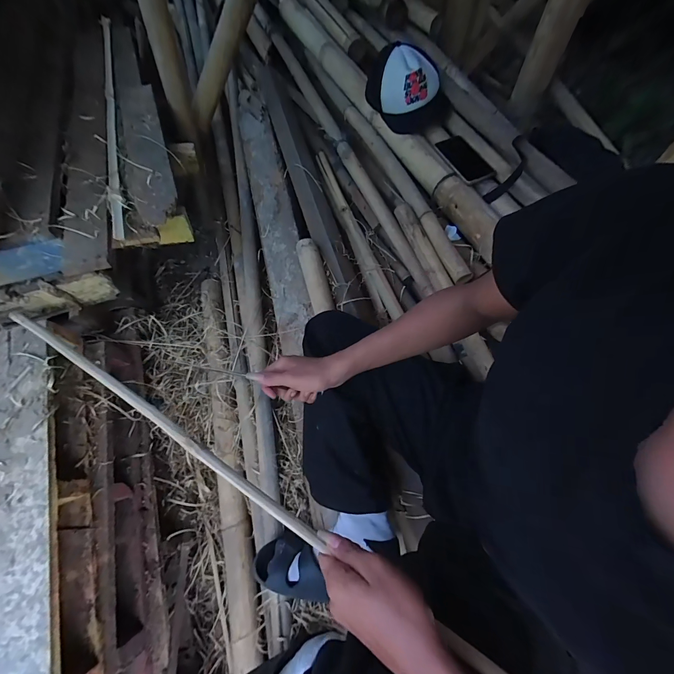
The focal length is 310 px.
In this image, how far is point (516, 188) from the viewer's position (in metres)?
0.70

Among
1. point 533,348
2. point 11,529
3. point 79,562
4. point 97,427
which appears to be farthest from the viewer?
point 97,427

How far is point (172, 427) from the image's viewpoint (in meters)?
0.40

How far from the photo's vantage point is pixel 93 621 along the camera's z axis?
0.56 metres

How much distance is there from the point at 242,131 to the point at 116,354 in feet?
2.54

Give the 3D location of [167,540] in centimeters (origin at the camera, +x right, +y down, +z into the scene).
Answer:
(-40.7, 48.8, 75.5)

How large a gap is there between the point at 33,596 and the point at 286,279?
0.72m

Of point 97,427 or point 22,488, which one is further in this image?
point 97,427

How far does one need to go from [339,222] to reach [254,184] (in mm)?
277

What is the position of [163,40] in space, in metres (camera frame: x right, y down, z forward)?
(-0.435, -0.746, 0.790)

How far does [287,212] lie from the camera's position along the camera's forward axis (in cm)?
85.9

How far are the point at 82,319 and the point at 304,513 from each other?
742mm

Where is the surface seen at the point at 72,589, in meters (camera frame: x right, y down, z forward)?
(-0.472, 0.451, 0.561)

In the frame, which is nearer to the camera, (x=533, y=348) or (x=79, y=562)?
(x=533, y=348)

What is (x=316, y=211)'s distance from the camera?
81.4 centimetres

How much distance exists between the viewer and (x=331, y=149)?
960mm

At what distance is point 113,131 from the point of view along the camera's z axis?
29.60 inches

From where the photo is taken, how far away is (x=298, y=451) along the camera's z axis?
0.71 m

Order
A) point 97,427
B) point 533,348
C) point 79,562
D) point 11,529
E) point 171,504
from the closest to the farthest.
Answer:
point 533,348 → point 11,529 → point 79,562 → point 97,427 → point 171,504

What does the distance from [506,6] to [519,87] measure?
0.72 m

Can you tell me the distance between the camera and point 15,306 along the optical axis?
0.72m

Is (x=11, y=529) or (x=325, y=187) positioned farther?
(x=325, y=187)

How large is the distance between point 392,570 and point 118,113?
1111 millimetres
